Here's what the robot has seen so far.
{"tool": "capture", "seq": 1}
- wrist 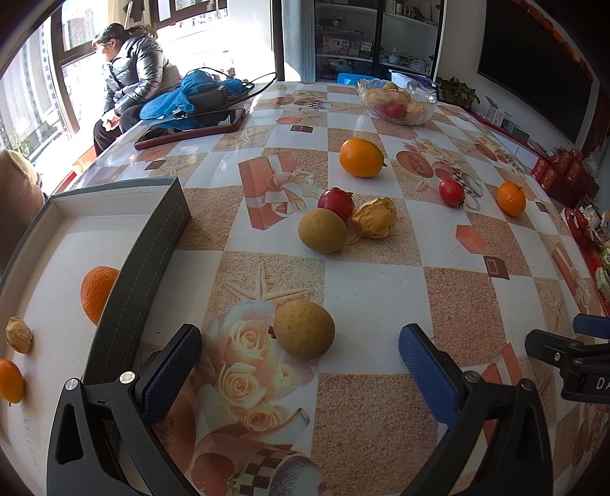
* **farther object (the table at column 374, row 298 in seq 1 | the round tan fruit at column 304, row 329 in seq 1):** the table
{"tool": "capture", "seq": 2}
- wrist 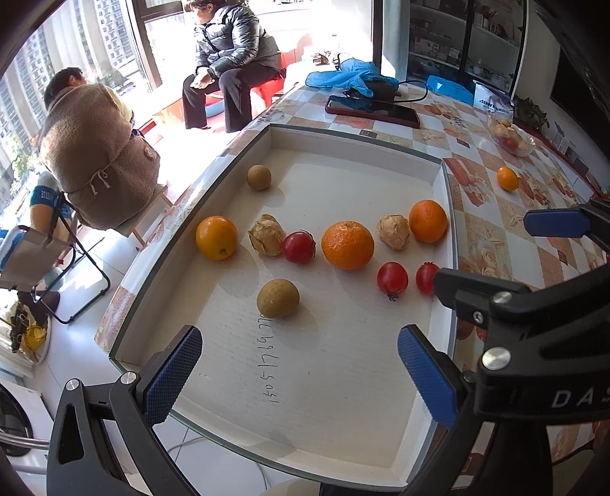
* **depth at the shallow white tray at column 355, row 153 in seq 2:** 9.5 inches
